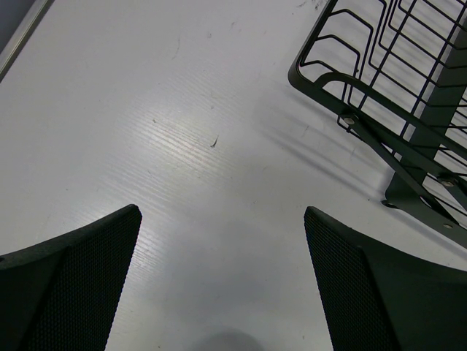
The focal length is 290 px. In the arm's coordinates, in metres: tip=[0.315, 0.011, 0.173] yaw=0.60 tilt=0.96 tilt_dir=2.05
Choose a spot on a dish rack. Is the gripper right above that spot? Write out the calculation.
Dish rack: at (383, 62)
Where the gripper would land: (201, 203)
Gap right in the picture: about 0.216 m
Gap up in the picture: about 0.174 m
Picture right, in the arm's axes = (cos(yaw), sin(yaw)) = (cos(0.60), sin(0.60)) = (0.825, 0.565)
Picture up, in the arm's axes = (-sin(yaw), cos(yaw)) = (-0.565, 0.825)
Move = gap right * picture right + gap up * picture up = 0.216 * (0.825, 0.565) + 0.174 * (-0.565, 0.825) = (0.080, 0.266) m
Target = tip + move = (0.315, 0.011) + (0.080, 0.266) = (0.395, 0.277) m
Distance to move = sqrt(0.080^2 + 0.266^2) = 0.278 m
Lined up (within 0.02 m)? 0.278 >= 0.02, so no
